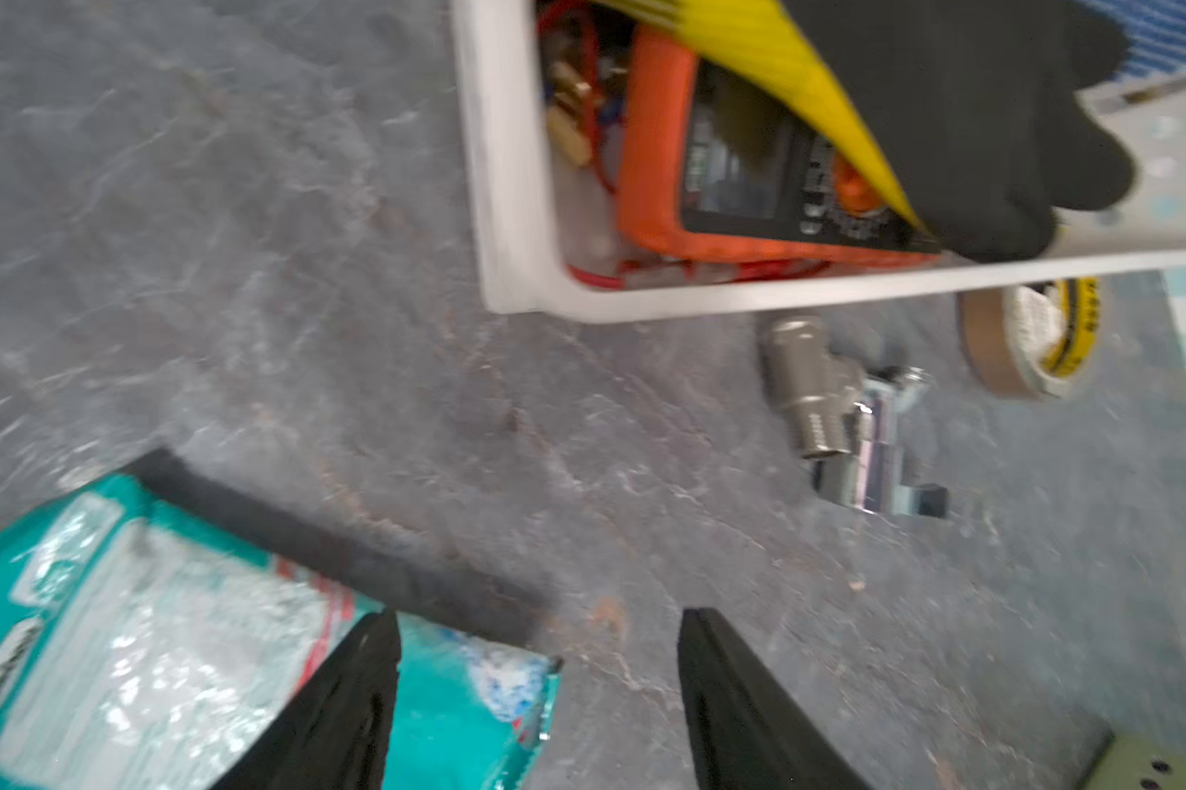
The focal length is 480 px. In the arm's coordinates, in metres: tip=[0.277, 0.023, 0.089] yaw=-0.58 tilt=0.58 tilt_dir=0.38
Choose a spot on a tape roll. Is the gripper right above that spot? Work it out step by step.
Tape roll: at (1030, 328)
Where the gripper would land: (452, 521)
Error right in the picture ~ 0.316 m
Error up in the picture ~ 0.070 m
Picture right, in the arm's axes = (cos(yaw), sin(yaw)) = (cos(-0.58), sin(-0.58)) = (0.836, -0.548)
Picture up, in the arm's axes = (-sin(yaw), cos(yaw)) = (0.548, 0.836)
Move = error right * picture right + error up * picture up = 0.316 * (0.836, -0.548) + 0.070 * (0.548, 0.836) = (0.303, -0.115) m
Goal = tip + move = (0.277, 0.023) + (0.303, -0.115) = (0.580, -0.092) m
Length of the move = sqrt(0.303**2 + (-0.115)**2) = 0.324 m
Lined up (within 0.02 m)? 0.324 >= 0.02, so no
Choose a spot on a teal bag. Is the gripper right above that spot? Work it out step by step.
Teal bag: at (94, 664)
Where the gripper would land: (452, 521)
Error right in the picture ~ -0.092 m
Error up in the picture ~ -0.016 m
Picture right, in the arm's axes = (cos(yaw), sin(yaw)) = (cos(-0.58), sin(-0.58)) = (0.836, -0.548)
Picture up, in the arm's axes = (-sin(yaw), cos(yaw)) = (0.548, 0.836)
Move = error right * picture right + error up * picture up = -0.092 * (0.836, -0.548) + (-0.016) * (0.548, 0.836) = (-0.086, 0.037) m
Goal = tip + move = (0.277, 0.023) + (-0.086, 0.037) = (0.191, 0.060) m
Length of the move = sqrt((-0.086)**2 + 0.037**2) = 0.094 m
Lined up (within 0.02 m)? 0.094 >= 0.02, so no
